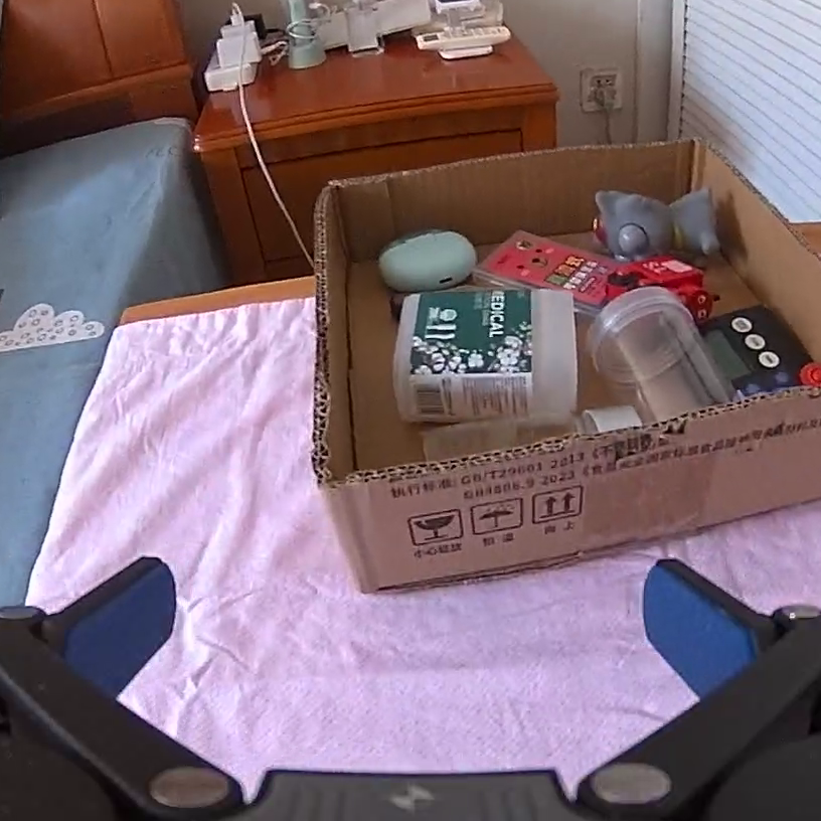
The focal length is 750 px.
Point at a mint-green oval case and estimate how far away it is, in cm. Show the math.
Location: (426, 262)
Endpoints: (380, 272), (475, 251)
Size in the image = sqrt((475 - 380)**2 + (272 - 251)**2) = 97 px
True size ~ 5.9 cm
Depth = focal length * true size / size in the image = 750 * 5.9 / 97 = 45.6 cm
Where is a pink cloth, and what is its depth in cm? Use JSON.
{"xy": [238, 518], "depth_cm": 35.9}
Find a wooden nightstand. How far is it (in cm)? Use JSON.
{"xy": [377, 135], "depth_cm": 92.9}
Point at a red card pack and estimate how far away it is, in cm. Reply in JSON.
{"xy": [544, 268], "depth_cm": 43.9}
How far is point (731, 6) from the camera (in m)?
0.984
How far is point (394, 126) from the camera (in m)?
0.921
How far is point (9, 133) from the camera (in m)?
1.016
